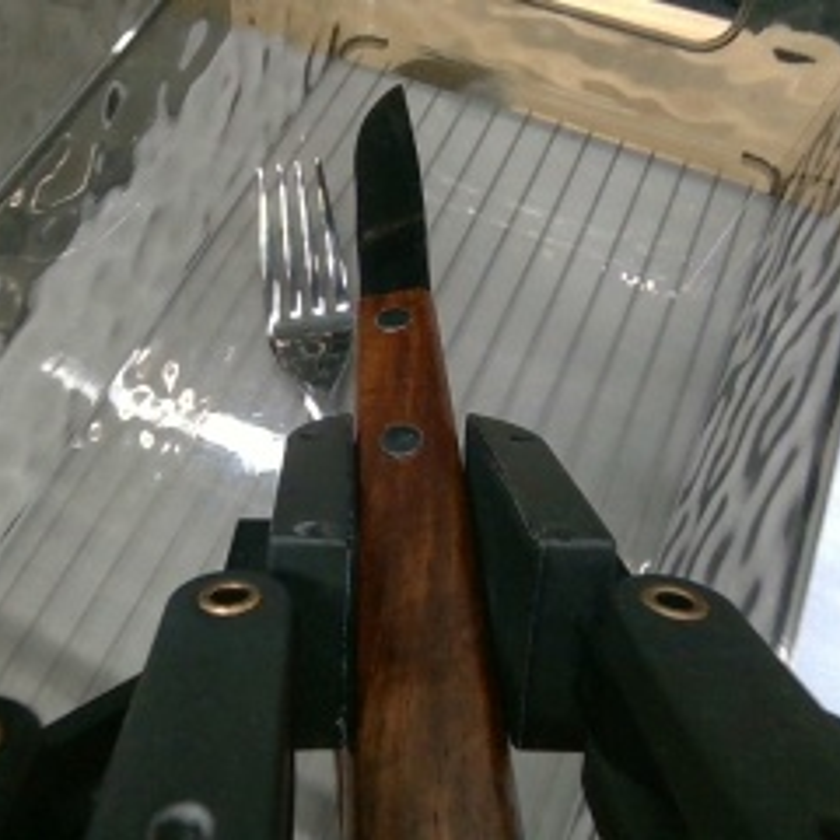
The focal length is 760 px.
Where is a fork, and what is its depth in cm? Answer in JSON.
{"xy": [306, 278], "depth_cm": 22.2}
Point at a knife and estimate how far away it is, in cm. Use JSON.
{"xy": [407, 474], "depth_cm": 9.2}
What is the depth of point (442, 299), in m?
0.221
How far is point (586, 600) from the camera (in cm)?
7.3
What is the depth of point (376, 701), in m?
0.073
